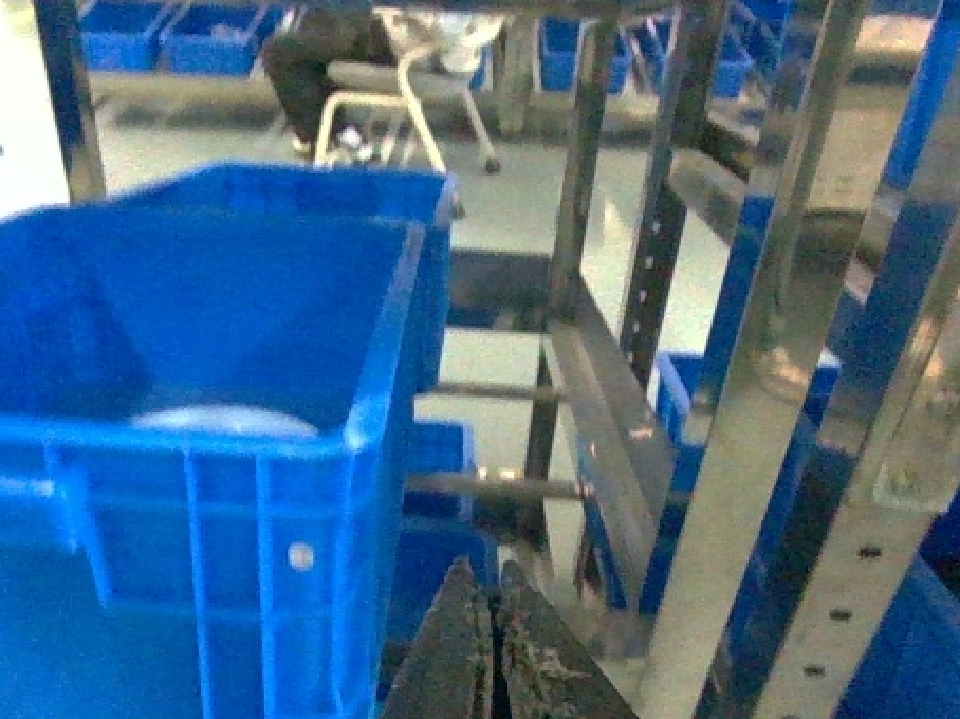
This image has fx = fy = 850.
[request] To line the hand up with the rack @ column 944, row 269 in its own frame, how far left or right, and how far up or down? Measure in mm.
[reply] right by 217 millimeters, then down by 65 millimeters
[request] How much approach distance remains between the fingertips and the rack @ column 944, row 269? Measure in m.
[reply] approximately 0.267 meters
